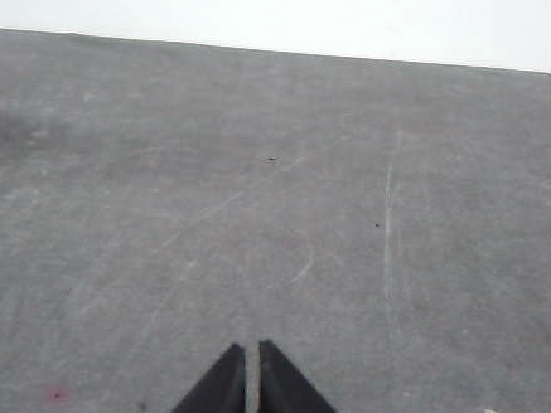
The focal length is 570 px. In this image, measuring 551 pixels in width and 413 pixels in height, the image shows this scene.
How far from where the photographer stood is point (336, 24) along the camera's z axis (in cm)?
68.4

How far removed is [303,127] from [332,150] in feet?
0.15

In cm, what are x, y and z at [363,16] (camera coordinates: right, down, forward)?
(10.2, -22.1, 68.0)

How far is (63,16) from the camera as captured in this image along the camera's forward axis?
0.68 metres

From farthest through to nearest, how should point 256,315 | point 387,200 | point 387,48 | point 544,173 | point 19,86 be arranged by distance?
point 387,48 → point 19,86 → point 544,173 → point 387,200 → point 256,315

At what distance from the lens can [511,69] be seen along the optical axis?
71.3cm

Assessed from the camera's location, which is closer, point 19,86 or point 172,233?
point 172,233

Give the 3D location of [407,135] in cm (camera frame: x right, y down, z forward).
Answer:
(11.9, -6.4, 52.0)

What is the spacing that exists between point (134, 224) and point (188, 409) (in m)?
0.28

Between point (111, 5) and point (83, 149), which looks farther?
point (111, 5)

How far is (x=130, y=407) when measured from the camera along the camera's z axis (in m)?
0.24

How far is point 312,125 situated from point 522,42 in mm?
333

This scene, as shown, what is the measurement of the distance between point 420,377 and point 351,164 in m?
0.22

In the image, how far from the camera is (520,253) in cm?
37.4

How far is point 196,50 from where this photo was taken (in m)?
0.67

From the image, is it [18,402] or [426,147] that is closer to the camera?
[18,402]

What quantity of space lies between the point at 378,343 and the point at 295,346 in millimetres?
43

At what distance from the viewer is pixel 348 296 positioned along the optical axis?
31.9cm

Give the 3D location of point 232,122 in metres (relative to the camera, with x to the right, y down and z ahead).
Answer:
(-0.038, -0.075, 0.508)

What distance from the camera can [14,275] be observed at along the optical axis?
0.998 ft

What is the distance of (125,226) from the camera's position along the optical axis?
0.36m

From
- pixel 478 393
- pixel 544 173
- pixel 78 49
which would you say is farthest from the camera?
pixel 78 49

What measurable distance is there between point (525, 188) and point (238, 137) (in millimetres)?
231
